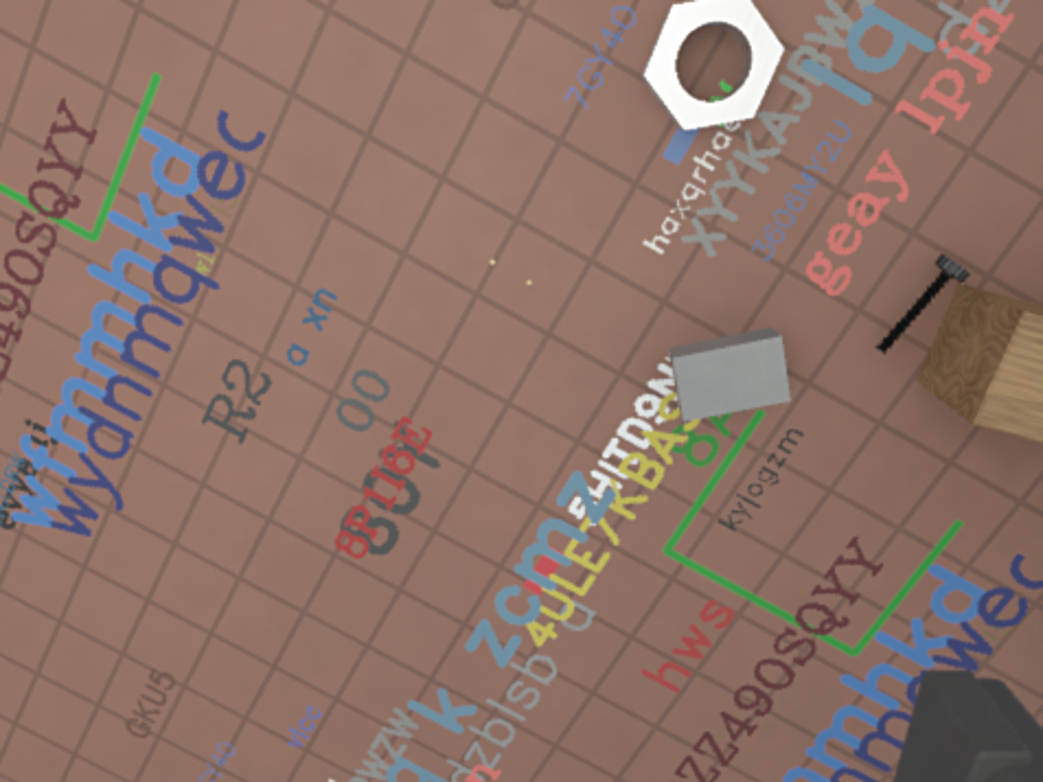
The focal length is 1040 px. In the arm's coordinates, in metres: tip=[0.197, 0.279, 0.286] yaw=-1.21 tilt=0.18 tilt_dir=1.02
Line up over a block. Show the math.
Block: at (730, 373)
Spot straight below the gripper: (527, 308)
Gap right in the image: about 0.074 m
Gap up in the image: about -0.018 m
Image right, in the arm's axes = (cos(yaw), sin(yaw)) = (cos(-1.21), sin(-1.21)) = (0.353, -0.936)
Image up, in the arm's axes = (-sin(yaw), cos(yaw)) = (0.936, 0.353)
Move = gap right * image right + gap up * image up = 0.074 * (0.353, -0.936) + (-0.018) * (0.936, 0.353) = (0.009, -0.076) m
Goal = tip + move = (0.197, 0.279) + (0.009, -0.076) = (0.206, 0.203) m
Distance to move = sqrt(0.009^2 + (-0.076)^2) = 0.077 m
Lined up already (within 0.02 m)? 0.077 >= 0.02, so no
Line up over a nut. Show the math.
Nut: at (750, 44)
Spot straight below the gripper: (527, 308)
Gap right in the image: about 0.070 m
Gap up in the image: about 0.091 m
Image right, in the arm's axes = (cos(yaw), sin(yaw)) = (cos(-1.21), sin(-1.21)) = (0.353, -0.936)
Image up, in the arm's axes = (-sin(yaw), cos(yaw)) = (0.936, 0.353)
Move = gap right * image right + gap up * image up = 0.070 * (0.353, -0.936) + 0.091 * (0.936, 0.353) = (0.110, -0.033) m
Goal = tip + move = (0.197, 0.279) + (0.110, -0.033) = (0.307, 0.246) m
Distance to move = sqrt(0.110^2 + (-0.033)^2) = 0.115 m
Lined up already (within 0.02 m)? 0.115 >= 0.02, so no
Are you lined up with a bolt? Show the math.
Bolt: at (925, 299)
Spot straight below the gripper: (527, 308)
Gap right in the image: about 0.141 m
Gap up in the image: about 0.008 m
Image right, in the arm's axes = (cos(yaw), sin(yaw)) = (cos(-1.21), sin(-1.21)) = (0.353, -0.936)
Image up, in the arm's axes = (-sin(yaw), cos(yaw)) = (0.936, 0.353)
Move = gap right * image right + gap up * image up = 0.141 * (0.353, -0.936) + 0.008 * (0.936, 0.353) = (0.057, -0.129) m
Goal = tip + move = (0.197, 0.279) + (0.057, -0.129) = (0.254, 0.150) m
Distance to move = sqrt(0.057^2 + (-0.129)^2) = 0.141 m
Lined up (within 0.02 m)? 0.141 >= 0.02, so no
